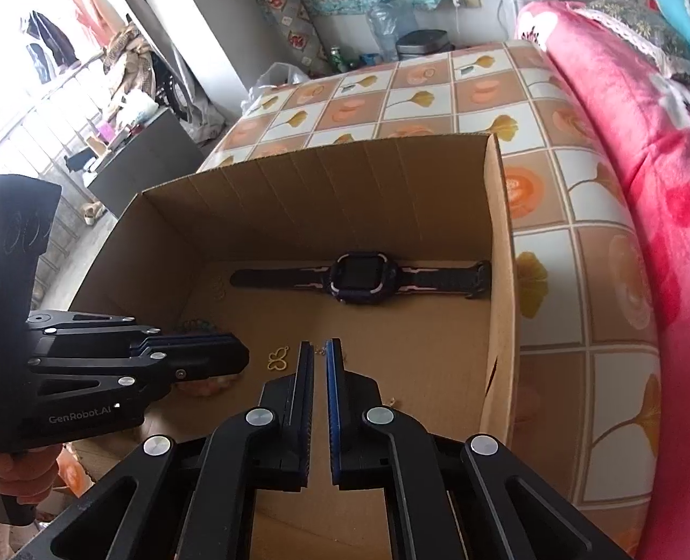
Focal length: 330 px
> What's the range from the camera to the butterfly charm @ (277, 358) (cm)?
About 25.2 cm from the camera.
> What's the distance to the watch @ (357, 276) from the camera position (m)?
The depth is 0.251 m.
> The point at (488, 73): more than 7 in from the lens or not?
yes
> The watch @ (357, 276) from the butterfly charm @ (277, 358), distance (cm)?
Looks like 9.0 cm.
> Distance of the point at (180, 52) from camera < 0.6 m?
no
